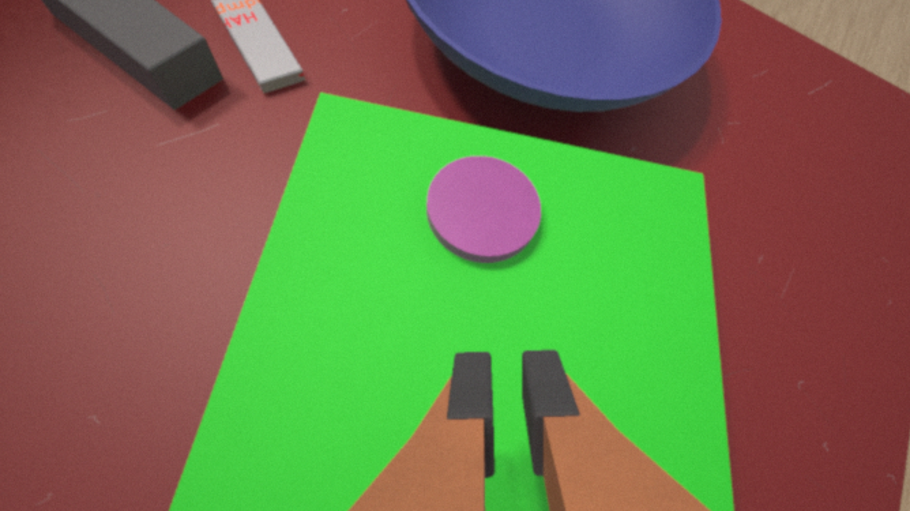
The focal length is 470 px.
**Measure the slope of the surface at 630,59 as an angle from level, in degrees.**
27

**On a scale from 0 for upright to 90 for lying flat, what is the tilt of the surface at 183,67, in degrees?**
0

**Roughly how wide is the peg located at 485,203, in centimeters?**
4.8

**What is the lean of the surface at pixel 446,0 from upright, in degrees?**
59

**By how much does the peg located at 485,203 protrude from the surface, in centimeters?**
0.7

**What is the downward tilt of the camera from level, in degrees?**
65

